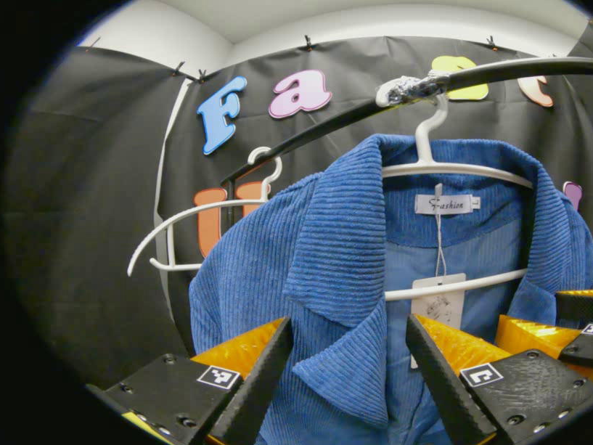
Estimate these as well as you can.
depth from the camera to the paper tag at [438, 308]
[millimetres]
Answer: Close to 126 mm.
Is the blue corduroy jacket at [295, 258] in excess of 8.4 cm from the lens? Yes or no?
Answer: Yes.
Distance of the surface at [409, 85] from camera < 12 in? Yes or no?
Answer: Yes.
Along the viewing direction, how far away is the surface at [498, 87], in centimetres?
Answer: 38.9 cm.
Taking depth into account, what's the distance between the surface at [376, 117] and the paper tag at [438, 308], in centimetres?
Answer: Somewhere around 60.3 cm.
